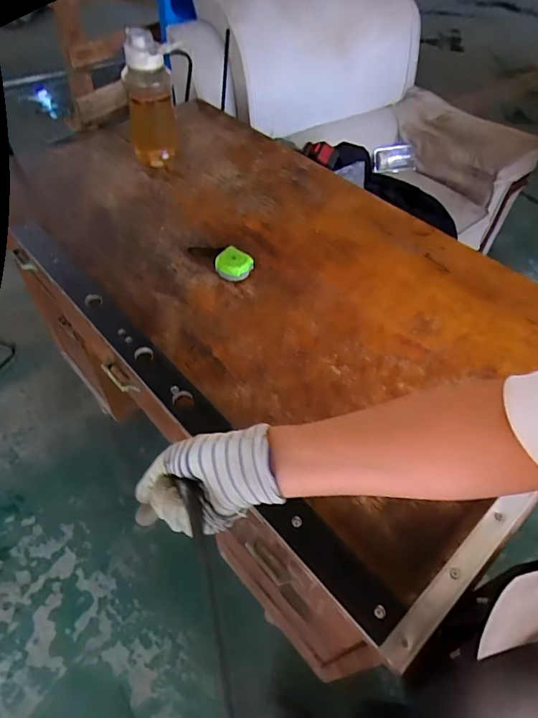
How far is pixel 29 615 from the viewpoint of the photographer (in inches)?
42.70

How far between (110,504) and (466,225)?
5.187 ft

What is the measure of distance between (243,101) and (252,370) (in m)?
1.154

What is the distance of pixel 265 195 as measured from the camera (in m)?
0.929

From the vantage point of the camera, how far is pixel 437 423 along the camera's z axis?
297 millimetres

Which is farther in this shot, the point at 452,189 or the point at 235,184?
the point at 452,189

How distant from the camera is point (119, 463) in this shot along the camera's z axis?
1367 mm

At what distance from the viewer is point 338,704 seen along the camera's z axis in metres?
1.008

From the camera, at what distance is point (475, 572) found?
0.465 metres

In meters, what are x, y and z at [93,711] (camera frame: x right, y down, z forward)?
(-0.396, 0.796, 0.991)

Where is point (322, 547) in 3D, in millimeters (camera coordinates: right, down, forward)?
(58, 205, 477)

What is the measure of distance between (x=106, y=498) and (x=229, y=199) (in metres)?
0.925

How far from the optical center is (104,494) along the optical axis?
1.304 m

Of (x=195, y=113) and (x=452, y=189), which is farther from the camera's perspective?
(x=452, y=189)

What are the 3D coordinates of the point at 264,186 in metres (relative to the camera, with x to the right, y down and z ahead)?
(-0.010, -0.372, 0.947)

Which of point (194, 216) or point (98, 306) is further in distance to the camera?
point (194, 216)

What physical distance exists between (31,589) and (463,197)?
1909 millimetres

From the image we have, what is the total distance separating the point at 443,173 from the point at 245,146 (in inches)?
41.66

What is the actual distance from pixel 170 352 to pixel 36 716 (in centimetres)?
93.5

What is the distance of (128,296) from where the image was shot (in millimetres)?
721

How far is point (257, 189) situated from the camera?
933mm

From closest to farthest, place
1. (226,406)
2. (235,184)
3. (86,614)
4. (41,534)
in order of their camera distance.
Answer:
(226,406) < (235,184) < (86,614) < (41,534)

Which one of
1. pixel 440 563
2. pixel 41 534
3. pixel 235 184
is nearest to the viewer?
pixel 440 563
